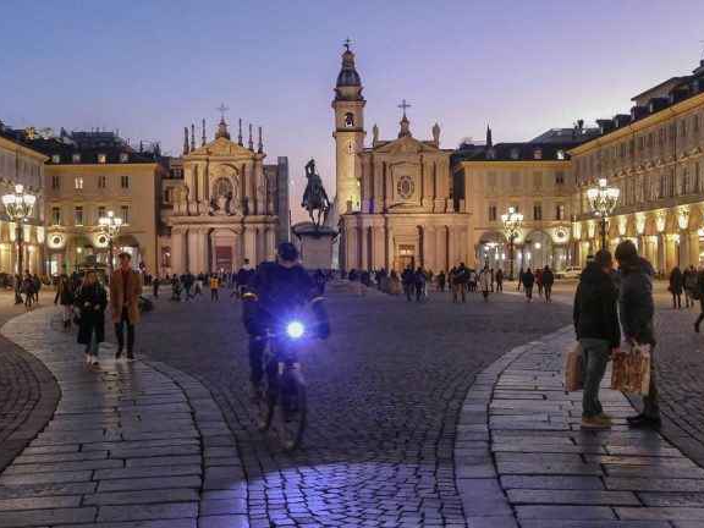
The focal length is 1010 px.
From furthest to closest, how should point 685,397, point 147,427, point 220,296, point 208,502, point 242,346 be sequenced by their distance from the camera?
point 220,296
point 242,346
point 685,397
point 147,427
point 208,502

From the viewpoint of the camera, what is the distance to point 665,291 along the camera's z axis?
5420cm

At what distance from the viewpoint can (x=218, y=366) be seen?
16280 mm

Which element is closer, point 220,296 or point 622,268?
point 622,268

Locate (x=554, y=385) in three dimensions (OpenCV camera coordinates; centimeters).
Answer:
(263, 158, 1319)

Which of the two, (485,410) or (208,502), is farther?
(485,410)

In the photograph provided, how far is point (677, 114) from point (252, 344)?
69564 millimetres

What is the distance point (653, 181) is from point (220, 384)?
232ft

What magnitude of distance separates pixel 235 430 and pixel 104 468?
2.01 m

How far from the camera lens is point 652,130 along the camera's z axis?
3143 inches

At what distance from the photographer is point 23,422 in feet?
34.5

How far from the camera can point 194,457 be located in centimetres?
840

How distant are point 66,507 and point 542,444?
423 cm

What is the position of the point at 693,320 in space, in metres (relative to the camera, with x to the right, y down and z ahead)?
(9.40, 1.56, 28.05)

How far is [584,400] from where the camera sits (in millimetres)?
9933

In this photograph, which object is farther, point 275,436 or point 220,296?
point 220,296

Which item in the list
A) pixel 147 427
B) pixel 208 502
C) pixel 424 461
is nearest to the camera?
pixel 208 502

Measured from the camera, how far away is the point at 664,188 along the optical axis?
252ft

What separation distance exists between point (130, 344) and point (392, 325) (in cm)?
1173

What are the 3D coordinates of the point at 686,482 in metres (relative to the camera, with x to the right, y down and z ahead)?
(2.48, 1.62, 7.56)

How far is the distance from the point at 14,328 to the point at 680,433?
69.8 ft

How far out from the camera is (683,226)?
7241 cm

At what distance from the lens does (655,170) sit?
7872 cm
